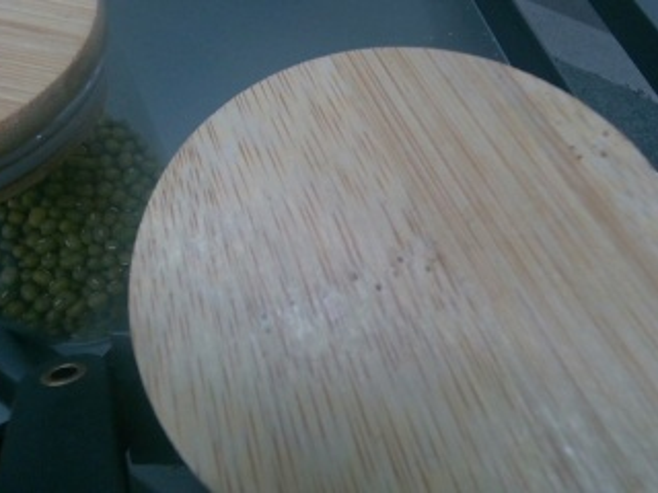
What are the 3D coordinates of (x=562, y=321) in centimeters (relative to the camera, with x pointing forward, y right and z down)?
(6.0, 3.2, 1.0)

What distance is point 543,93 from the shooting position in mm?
74

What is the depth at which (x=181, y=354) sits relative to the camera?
62mm

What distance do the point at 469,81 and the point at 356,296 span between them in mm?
43

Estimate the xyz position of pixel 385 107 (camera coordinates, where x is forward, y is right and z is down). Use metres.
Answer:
(0.075, 0.010, -0.024)

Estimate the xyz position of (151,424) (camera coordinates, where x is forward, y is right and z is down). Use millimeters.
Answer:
(74, -29, 30)

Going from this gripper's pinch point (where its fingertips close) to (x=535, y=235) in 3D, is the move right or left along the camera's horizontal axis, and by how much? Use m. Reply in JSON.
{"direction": "right", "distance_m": 0.019}

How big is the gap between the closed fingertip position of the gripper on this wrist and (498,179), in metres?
0.049

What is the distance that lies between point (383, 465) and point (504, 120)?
0.183ft

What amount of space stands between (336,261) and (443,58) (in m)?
0.043

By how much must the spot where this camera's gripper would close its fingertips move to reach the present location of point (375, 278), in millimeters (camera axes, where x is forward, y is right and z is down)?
(-48, -5, -2)

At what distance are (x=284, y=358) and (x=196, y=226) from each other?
2.5 cm

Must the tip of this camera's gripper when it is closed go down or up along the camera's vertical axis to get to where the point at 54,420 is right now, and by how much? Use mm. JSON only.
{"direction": "down", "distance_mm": 18}

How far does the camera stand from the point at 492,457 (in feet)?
0.179

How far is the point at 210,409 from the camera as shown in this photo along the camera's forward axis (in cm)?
5.9

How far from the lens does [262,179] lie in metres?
0.072

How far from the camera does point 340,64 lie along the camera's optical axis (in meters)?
0.080

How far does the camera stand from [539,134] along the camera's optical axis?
71 millimetres

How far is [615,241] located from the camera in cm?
6.3

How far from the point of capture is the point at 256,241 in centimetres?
6.8
